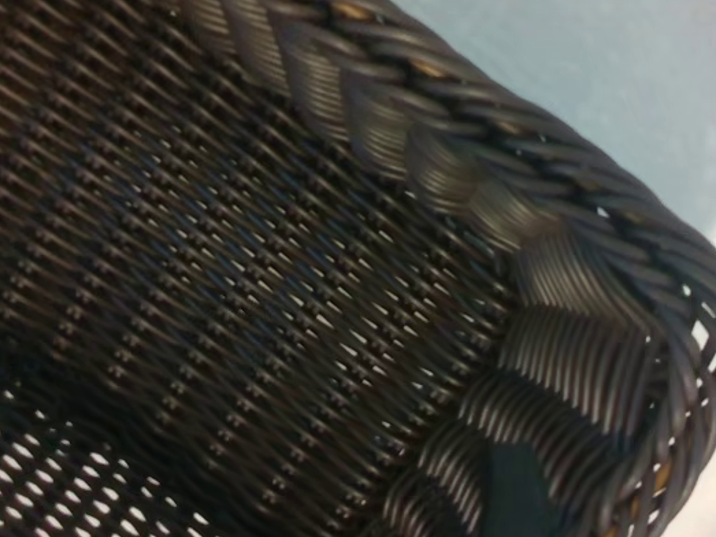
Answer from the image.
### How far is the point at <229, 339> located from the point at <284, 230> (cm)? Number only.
4.5

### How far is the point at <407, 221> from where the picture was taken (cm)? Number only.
25.4

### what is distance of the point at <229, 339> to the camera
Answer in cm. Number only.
26.3

